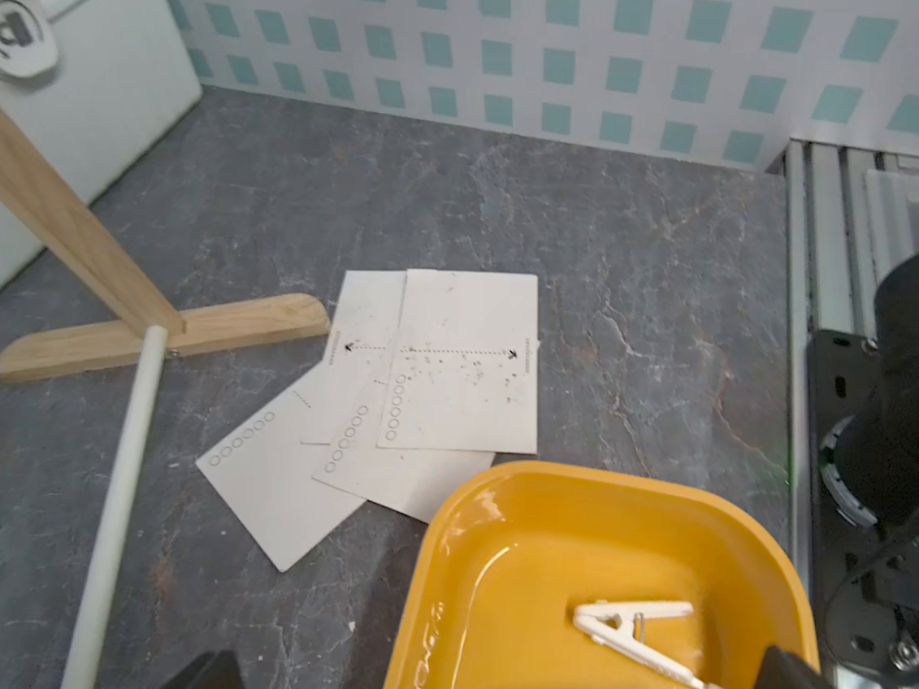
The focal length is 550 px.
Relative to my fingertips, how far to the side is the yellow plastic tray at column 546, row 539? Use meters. right 0.030
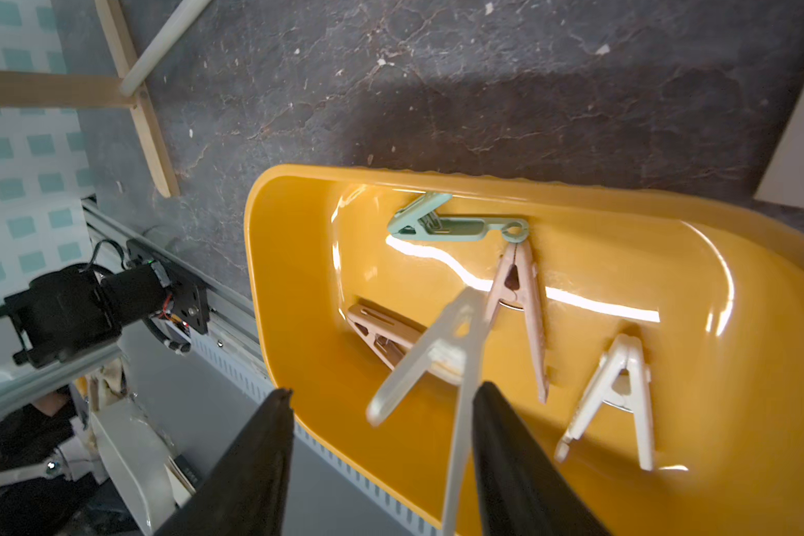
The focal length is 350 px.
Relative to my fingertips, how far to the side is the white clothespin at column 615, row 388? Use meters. right 0.111
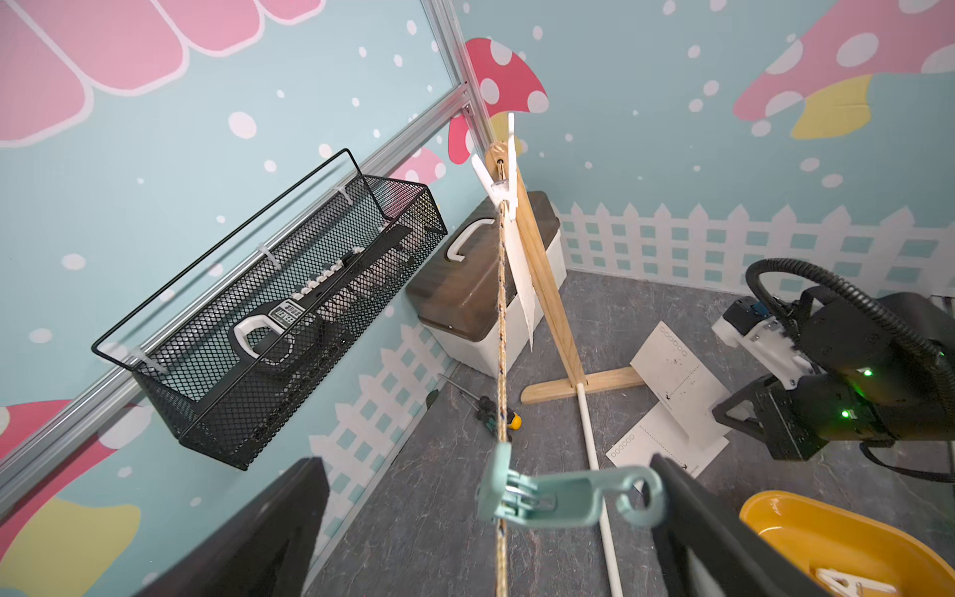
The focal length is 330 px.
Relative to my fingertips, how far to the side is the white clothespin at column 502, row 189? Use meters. right 0.016
